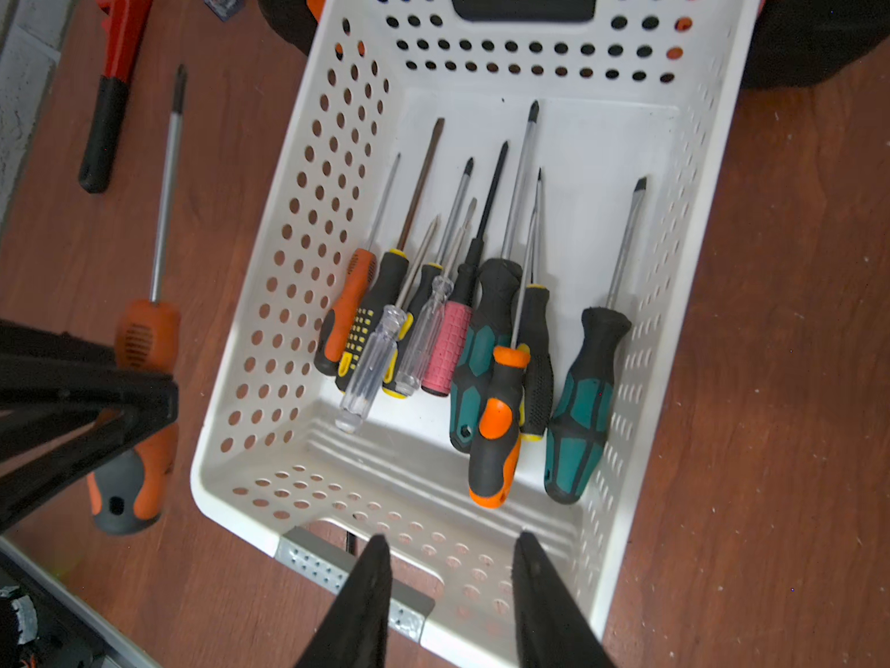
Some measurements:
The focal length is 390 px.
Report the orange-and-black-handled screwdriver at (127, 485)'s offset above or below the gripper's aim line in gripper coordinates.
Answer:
down: 3.1 cm
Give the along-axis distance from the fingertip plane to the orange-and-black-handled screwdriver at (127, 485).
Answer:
5.1 cm
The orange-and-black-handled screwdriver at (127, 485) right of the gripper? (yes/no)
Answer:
no
